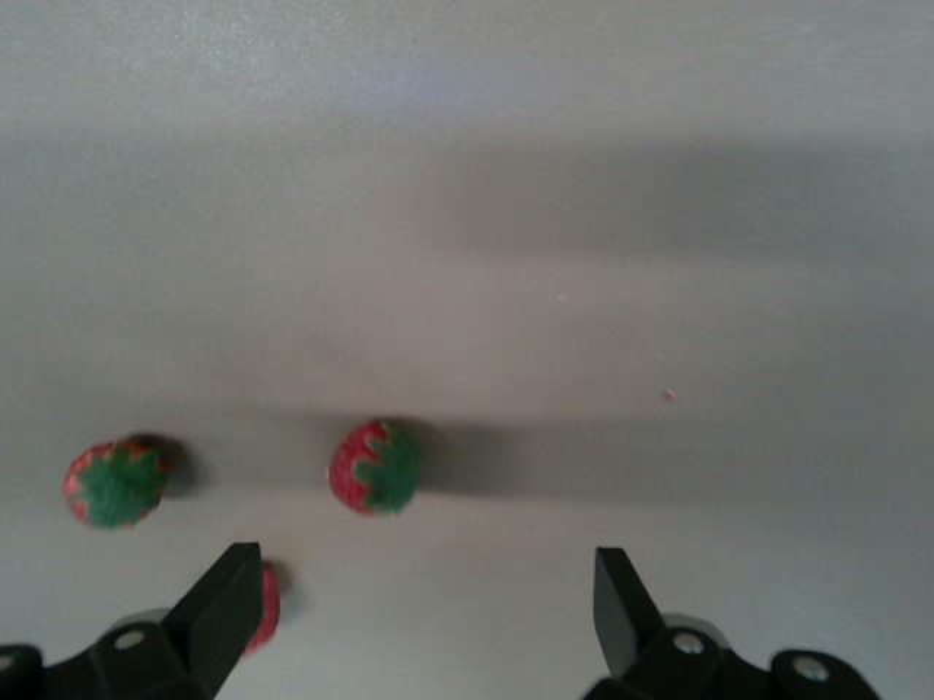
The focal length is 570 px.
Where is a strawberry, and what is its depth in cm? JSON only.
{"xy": [374, 465], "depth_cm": 18.5}
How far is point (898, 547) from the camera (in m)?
0.21
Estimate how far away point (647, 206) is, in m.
0.17
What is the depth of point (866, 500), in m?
0.21
